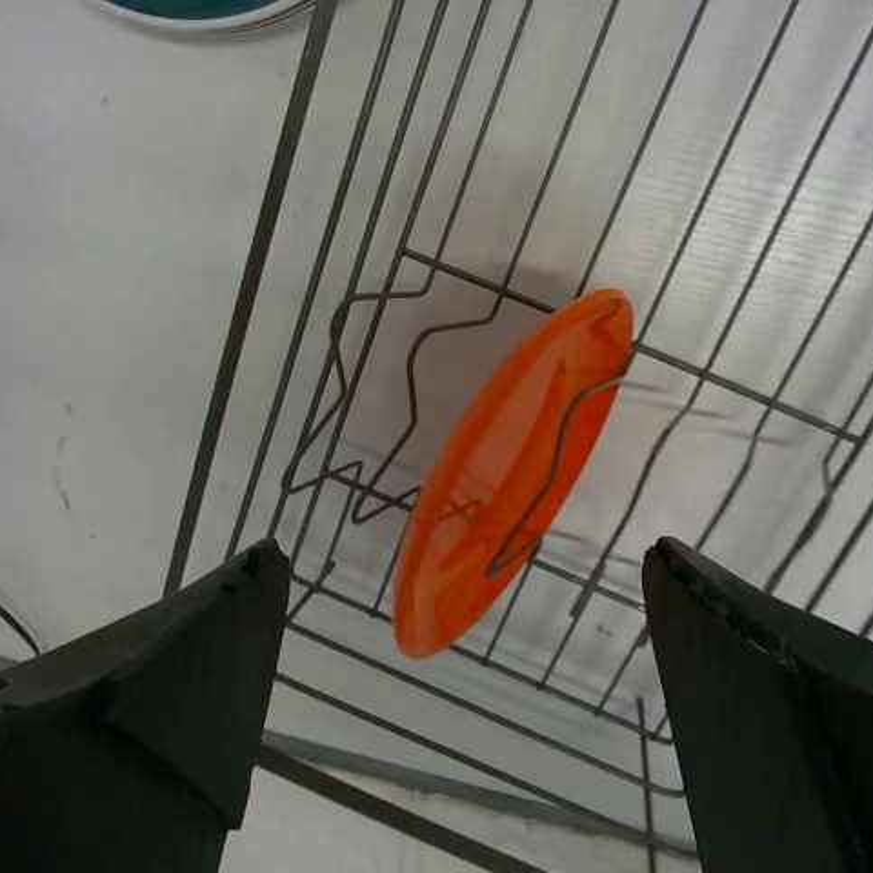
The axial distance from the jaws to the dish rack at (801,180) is 18.1 centimetres.
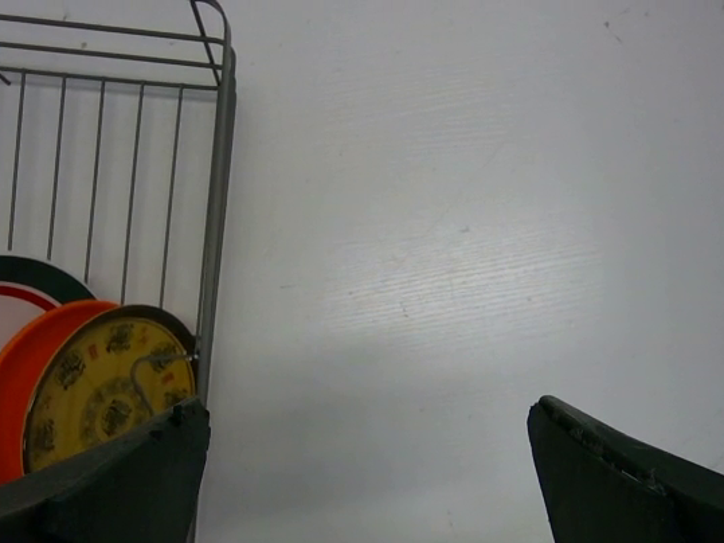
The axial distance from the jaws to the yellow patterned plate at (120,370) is 13.2 centimetres.
